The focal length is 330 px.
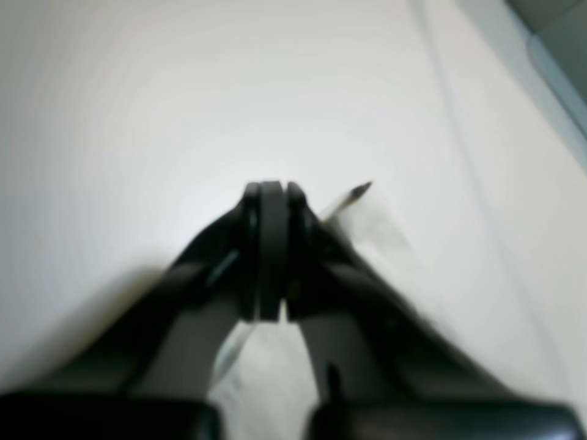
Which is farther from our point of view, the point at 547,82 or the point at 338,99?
the point at 547,82

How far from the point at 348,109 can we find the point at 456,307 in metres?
0.164

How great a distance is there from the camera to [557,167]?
39.0 cm

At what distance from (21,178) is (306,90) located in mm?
183

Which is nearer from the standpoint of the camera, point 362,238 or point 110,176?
point 110,176

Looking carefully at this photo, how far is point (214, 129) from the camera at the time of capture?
0.639 ft

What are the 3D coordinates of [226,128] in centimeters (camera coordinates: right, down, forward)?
(-4.1, -5.6, 19.9)

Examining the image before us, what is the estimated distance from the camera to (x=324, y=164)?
227 mm

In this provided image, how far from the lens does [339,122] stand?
0.248m

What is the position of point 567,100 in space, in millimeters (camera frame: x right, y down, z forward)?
(339, -149, 440)

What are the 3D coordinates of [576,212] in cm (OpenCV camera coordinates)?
(30.2, -0.8, 37.9)

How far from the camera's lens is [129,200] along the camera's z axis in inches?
6.20

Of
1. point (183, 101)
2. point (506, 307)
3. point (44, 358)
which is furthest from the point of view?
point (506, 307)

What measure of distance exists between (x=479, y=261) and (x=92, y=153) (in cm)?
27.8

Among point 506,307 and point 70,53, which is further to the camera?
point 506,307

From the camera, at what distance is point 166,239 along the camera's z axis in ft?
0.525

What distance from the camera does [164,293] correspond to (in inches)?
2.66

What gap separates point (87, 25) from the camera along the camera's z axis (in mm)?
176

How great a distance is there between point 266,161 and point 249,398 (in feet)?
0.429

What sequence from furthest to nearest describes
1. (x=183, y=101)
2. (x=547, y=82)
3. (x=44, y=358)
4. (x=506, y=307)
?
1. (x=547, y=82)
2. (x=506, y=307)
3. (x=183, y=101)
4. (x=44, y=358)

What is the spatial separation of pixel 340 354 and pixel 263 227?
0.040 meters

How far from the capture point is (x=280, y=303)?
100 mm

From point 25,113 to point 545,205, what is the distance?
42.9 centimetres
